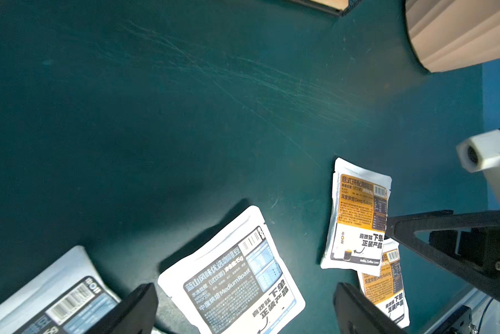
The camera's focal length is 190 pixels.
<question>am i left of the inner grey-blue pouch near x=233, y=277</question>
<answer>no</answer>
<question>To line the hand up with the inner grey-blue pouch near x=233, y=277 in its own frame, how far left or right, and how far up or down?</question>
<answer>It's 11 millimetres left and 64 millimetres down in the gripper's frame.</answer>
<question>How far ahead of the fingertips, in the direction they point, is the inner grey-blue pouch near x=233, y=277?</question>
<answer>About 46 millimetres along the axis.</answer>
